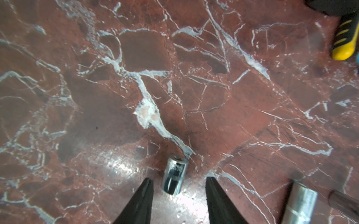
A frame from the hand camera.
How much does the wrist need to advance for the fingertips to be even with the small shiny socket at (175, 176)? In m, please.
0.007 m ahead.

